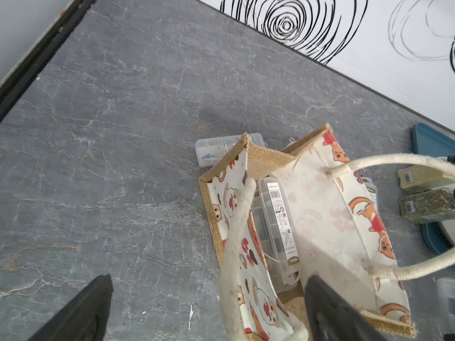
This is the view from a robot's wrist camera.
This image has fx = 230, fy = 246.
Query: Is the straight-line distance between the gripper's fingertips and the canvas bag at (326,230) at most 0.54 m?
1: Yes
2: No
Result: 1: Yes
Query: Which way — left or right — should the gripper slide to avoid the barcode case at (275,226)?
1: left
2: right
Result: 1: left
